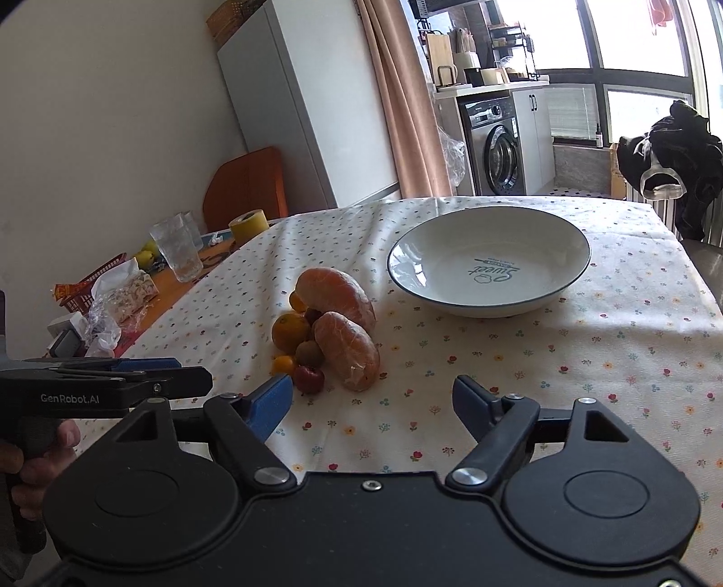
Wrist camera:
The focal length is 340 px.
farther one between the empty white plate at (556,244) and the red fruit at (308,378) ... The empty white plate
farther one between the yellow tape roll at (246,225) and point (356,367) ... The yellow tape roll at (246,225)
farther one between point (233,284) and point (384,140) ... Point (384,140)
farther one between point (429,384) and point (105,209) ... Point (105,209)
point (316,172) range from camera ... 43.6 inches
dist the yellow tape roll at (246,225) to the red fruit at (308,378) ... 18.9 inches
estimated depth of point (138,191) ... 42.8 inches
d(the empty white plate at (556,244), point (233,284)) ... 17.5 inches
